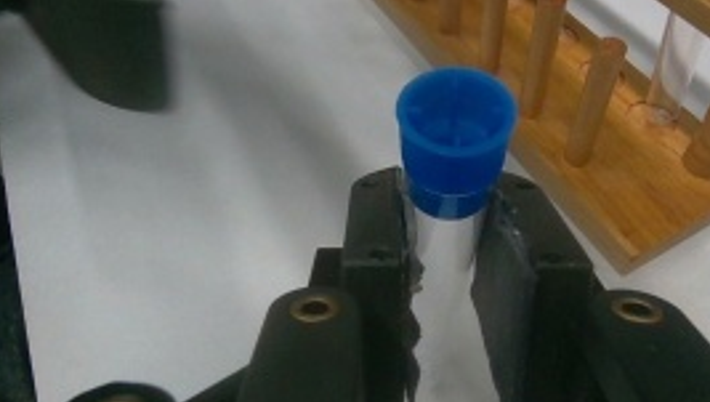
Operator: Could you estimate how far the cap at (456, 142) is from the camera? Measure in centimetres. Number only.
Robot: 7.1
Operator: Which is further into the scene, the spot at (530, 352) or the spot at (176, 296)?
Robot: spot at (176, 296)
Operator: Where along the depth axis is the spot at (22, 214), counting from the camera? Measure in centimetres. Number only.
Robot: 25.0
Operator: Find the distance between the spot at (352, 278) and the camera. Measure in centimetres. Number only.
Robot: 7.5
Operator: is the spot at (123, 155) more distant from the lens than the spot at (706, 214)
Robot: yes
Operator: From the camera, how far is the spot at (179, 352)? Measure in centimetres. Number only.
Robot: 20.9
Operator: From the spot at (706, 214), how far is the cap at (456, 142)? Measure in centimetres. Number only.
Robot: 17.6
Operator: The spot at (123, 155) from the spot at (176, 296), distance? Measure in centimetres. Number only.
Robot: 7.9
